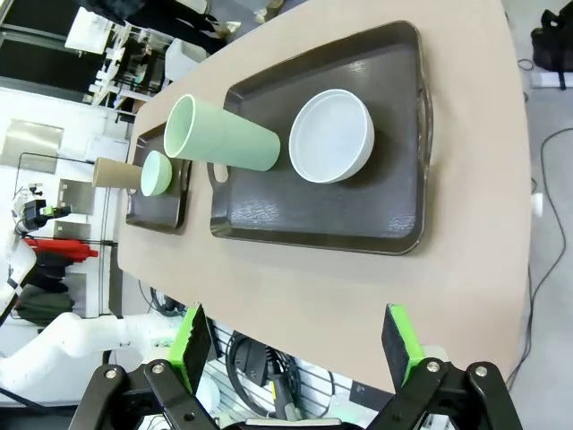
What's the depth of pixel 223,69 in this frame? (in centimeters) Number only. 66.2
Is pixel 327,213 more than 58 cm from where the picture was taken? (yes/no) no
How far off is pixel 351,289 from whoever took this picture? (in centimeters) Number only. 39.3
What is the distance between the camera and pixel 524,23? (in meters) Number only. 0.828
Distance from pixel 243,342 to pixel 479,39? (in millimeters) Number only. 746
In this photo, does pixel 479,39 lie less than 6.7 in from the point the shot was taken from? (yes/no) no
